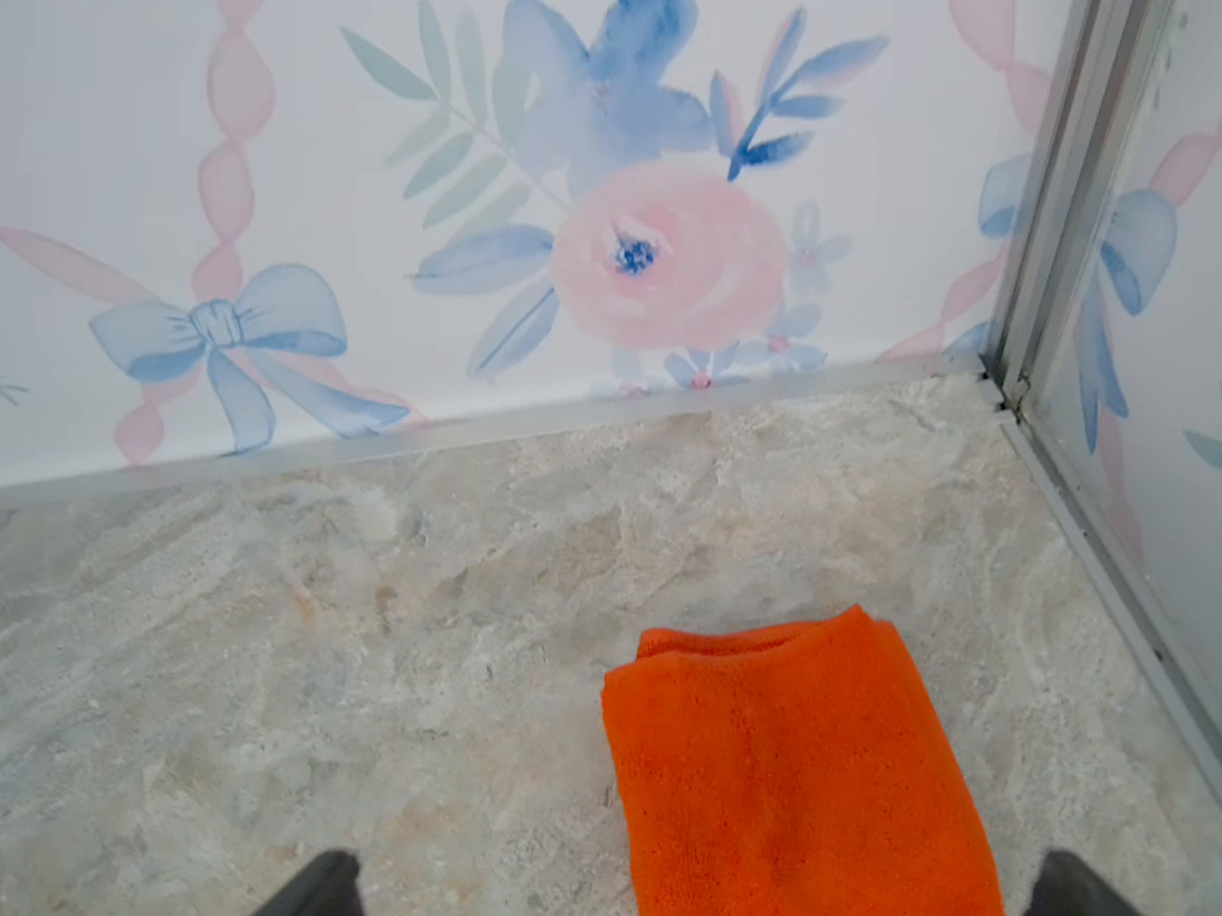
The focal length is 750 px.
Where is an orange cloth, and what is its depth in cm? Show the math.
Position in the image: (812, 868)
Edge pixels: (629, 835), (963, 778)
Size in pixels = sqrt((963 - 629)^2 + (835 - 778)^2) = 339 px
Real size ≈ 14.1 cm
Distance from the camera = focal length * real size / size in pixels = 750 * 14.1 / 339 = 31.2 cm
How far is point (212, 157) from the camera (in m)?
0.39
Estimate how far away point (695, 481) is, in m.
0.47
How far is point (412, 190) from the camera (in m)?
0.42
